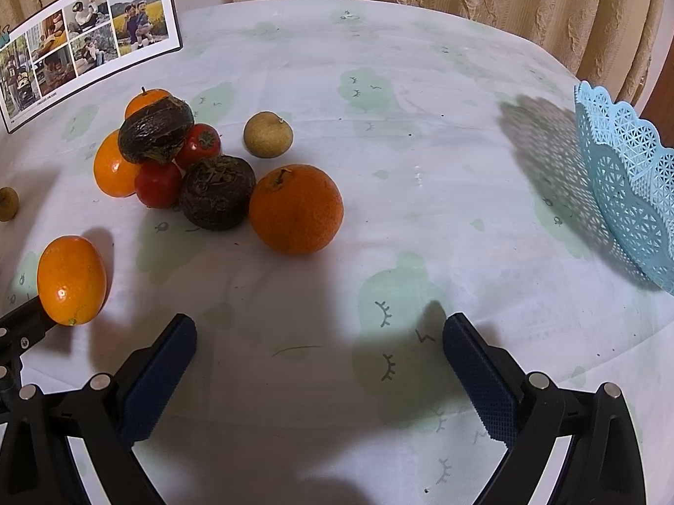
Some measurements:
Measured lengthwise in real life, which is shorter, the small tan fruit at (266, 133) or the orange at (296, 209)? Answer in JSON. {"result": "small tan fruit"}
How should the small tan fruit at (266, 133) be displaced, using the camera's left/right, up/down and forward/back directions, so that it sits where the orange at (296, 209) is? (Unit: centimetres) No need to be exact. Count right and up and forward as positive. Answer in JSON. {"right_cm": 2, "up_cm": -4, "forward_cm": -4}
